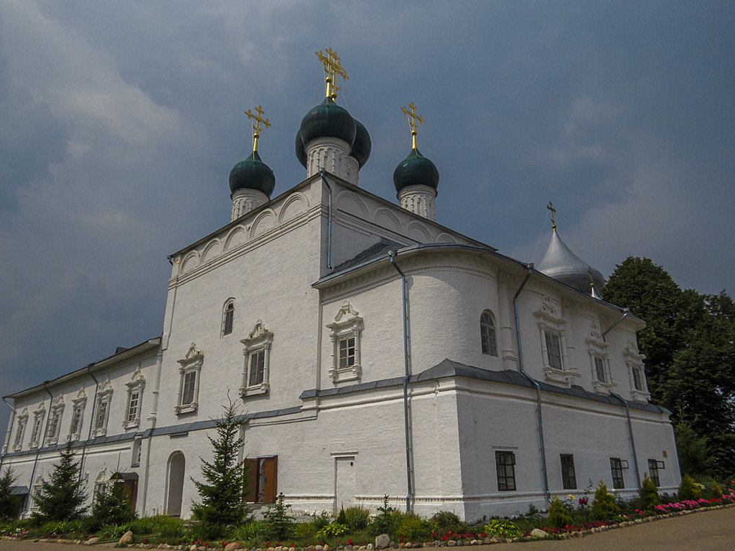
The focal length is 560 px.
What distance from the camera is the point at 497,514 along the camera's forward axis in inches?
380

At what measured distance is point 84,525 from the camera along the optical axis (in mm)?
12229

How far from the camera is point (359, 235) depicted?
48.8 ft

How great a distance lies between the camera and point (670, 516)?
38.8 feet

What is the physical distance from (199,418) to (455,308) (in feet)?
28.1

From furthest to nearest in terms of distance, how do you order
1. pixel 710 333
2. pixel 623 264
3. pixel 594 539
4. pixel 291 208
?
pixel 623 264 > pixel 710 333 > pixel 291 208 > pixel 594 539

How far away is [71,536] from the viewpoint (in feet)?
39.1

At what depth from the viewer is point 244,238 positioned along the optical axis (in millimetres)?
16574

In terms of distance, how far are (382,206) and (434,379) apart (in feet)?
22.7

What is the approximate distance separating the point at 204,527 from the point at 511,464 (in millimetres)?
5631

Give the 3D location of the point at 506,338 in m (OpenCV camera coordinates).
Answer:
(2.93, 1.33, 11.87)

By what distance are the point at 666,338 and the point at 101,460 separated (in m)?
21.0

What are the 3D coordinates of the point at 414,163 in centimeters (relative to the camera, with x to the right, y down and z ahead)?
(169, -405, 2020)

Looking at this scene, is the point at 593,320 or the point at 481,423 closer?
the point at 481,423

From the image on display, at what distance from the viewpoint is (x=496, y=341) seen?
11.8 meters

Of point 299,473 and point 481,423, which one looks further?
point 299,473

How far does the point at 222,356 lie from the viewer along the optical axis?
1563 cm

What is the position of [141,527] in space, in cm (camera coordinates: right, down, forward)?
(-481, 536, 1186)

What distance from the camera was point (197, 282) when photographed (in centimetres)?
1799

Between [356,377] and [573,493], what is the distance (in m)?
5.10

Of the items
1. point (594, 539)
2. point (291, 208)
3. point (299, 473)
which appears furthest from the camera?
point (291, 208)

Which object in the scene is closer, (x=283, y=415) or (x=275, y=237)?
(x=283, y=415)

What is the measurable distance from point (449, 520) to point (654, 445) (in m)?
8.91
